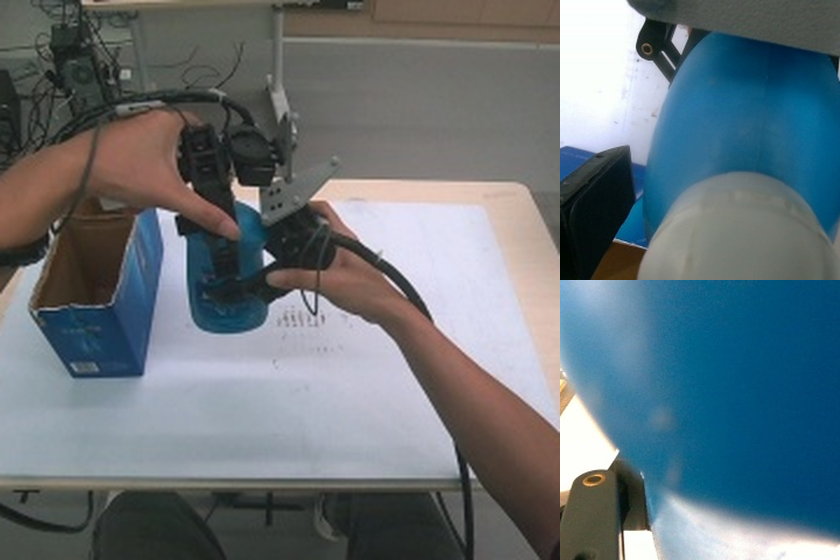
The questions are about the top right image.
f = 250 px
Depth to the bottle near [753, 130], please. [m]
0.066 meters
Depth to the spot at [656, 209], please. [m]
0.076 meters
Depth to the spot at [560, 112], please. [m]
0.387 meters
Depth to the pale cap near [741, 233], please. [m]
0.047 meters
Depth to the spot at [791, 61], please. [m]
0.072 meters
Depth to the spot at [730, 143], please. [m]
0.067 meters
